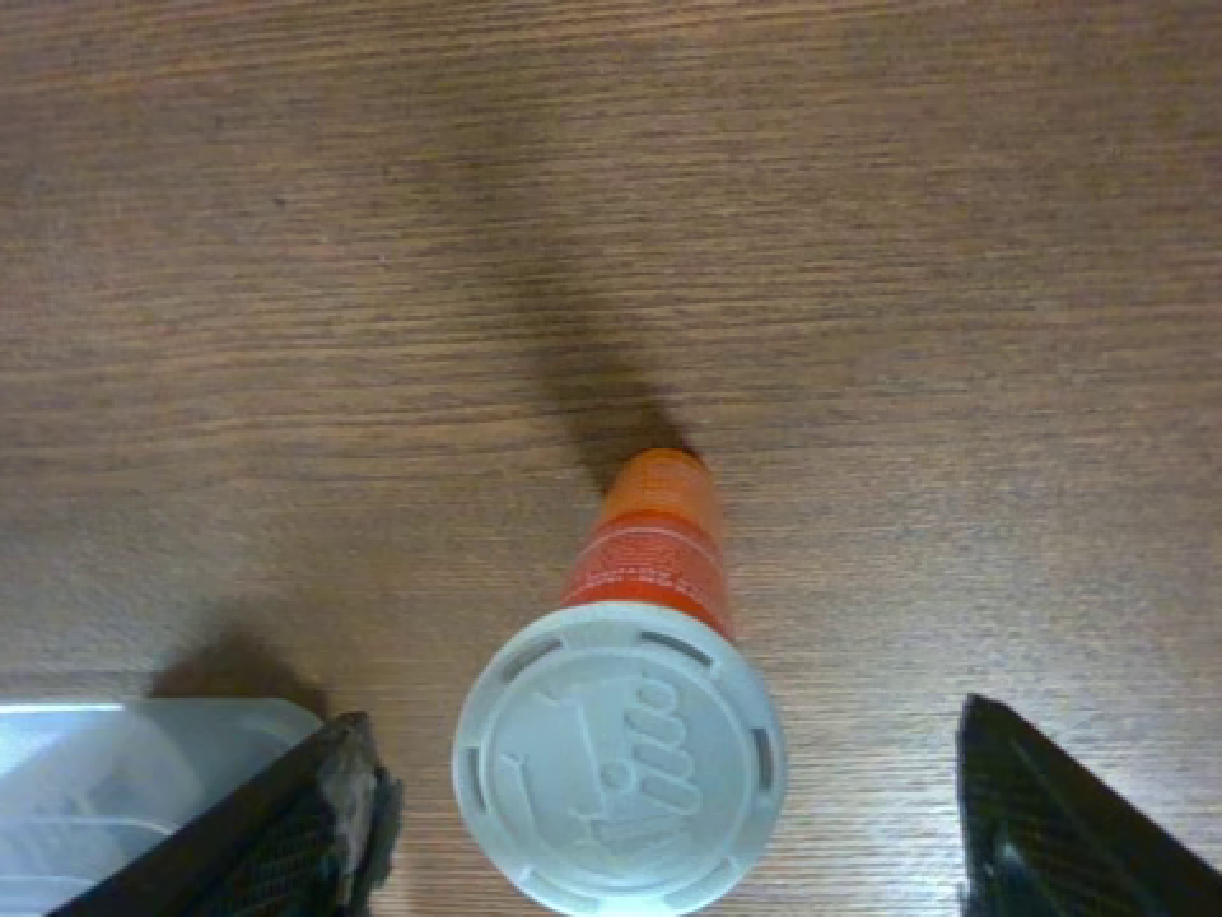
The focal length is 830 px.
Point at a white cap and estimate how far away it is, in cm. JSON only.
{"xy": [622, 767], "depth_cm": 8.2}
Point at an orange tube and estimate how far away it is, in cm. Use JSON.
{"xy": [650, 559], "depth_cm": 11.2}
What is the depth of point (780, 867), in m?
0.232
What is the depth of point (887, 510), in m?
0.214
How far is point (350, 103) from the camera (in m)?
0.206
